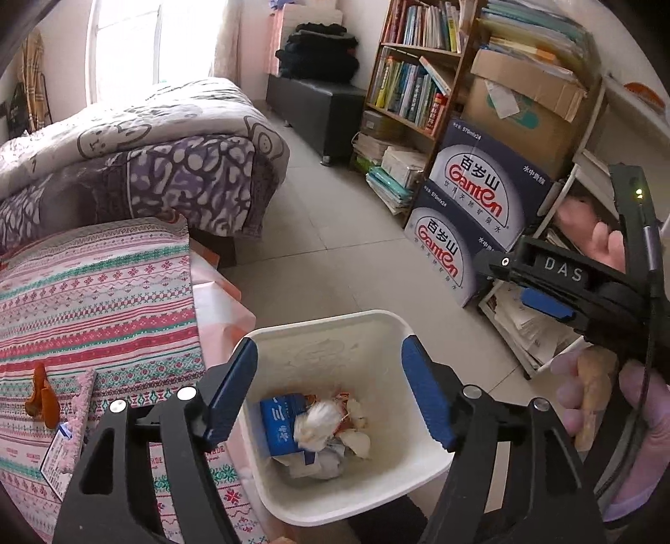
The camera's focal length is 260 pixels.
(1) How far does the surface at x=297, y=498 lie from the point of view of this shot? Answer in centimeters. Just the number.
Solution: 29
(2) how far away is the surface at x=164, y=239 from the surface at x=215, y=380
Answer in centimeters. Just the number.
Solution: 40
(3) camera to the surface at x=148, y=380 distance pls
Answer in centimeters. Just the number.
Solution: 22
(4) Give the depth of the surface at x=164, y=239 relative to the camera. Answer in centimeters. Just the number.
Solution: 38
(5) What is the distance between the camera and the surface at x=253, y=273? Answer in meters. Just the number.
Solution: 0.71
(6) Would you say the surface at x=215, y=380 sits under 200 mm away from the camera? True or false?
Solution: true
